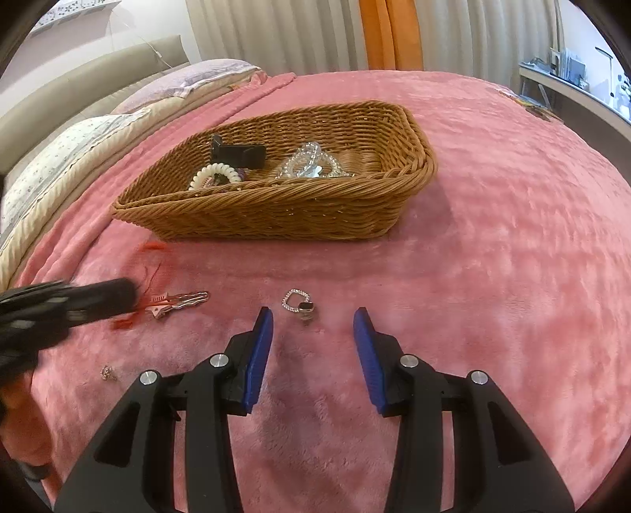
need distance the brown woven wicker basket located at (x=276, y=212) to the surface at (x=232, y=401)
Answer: around 11 cm
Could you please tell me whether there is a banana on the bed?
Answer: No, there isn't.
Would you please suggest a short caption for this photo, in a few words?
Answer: Jewellery and wicker basket on a bed
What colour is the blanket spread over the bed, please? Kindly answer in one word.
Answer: Pink
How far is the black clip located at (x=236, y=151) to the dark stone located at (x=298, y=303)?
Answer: around 16 cm
